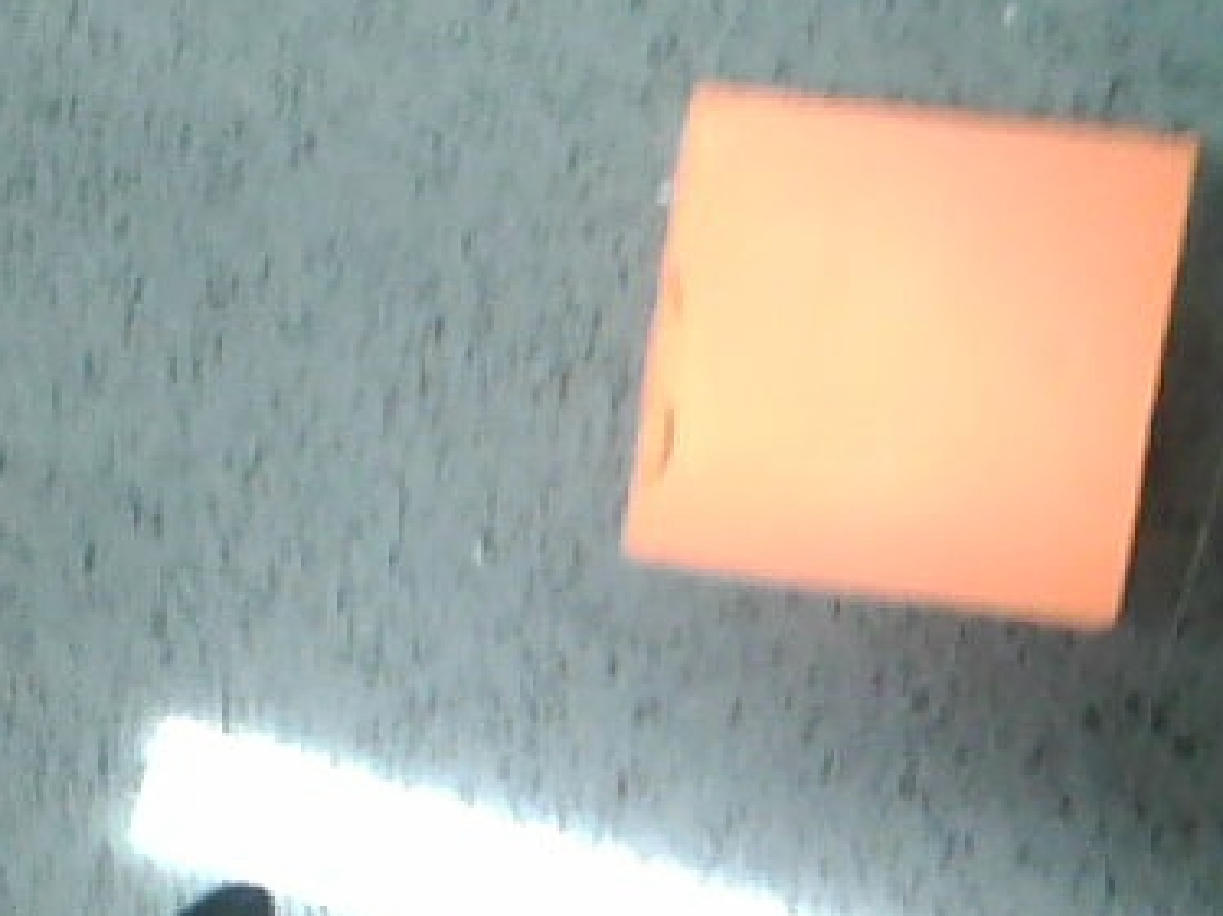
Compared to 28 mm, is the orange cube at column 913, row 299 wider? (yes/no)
yes
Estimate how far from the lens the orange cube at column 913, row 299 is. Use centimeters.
19.4
